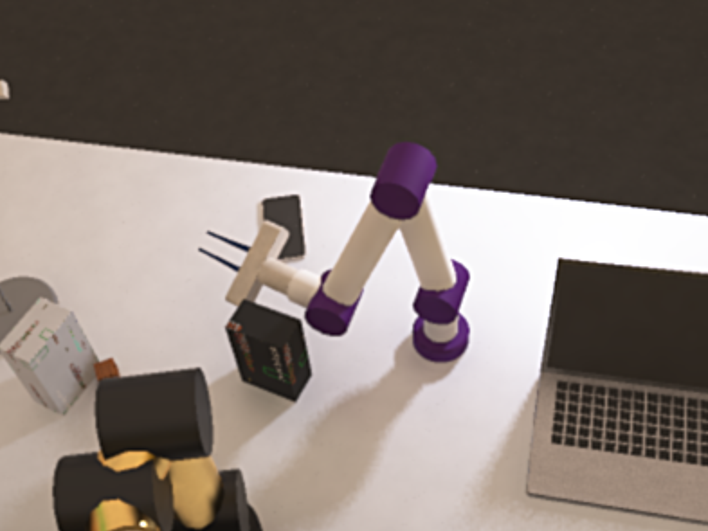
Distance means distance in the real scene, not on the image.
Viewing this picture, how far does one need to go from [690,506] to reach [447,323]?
16.92 inches

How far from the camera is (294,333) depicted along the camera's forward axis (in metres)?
1.359

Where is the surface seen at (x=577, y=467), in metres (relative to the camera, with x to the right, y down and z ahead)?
(0.326, 0.295, 1.344)

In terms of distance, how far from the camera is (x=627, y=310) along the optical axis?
4.521 feet

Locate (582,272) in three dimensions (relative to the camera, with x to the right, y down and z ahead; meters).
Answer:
(0.332, 0.012, 1.369)

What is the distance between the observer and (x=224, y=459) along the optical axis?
55.15 inches

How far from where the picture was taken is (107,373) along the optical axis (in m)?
1.477

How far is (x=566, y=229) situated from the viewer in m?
1.642

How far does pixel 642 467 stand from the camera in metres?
1.337

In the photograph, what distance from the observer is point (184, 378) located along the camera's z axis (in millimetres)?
995

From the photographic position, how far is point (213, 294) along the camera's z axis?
5.273ft

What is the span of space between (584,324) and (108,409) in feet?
2.451

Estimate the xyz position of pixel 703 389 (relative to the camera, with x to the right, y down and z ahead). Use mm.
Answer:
(525, 188, 1405)

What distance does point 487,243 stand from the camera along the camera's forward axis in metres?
1.635

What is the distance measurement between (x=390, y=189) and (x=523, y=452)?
46.0 centimetres
